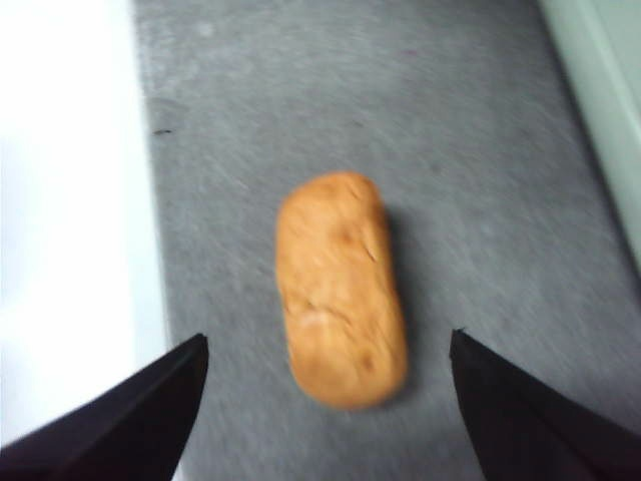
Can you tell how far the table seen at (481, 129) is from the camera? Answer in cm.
Its depth is about 23.9 cm.
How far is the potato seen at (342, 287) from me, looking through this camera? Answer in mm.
Roughly 168 mm from the viewpoint.
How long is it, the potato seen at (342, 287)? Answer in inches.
Roughly 3.7 in at its longest.
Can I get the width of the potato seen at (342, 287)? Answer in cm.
4.5 cm or so.
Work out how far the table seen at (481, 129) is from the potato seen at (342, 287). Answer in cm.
Looks like 12.8 cm.
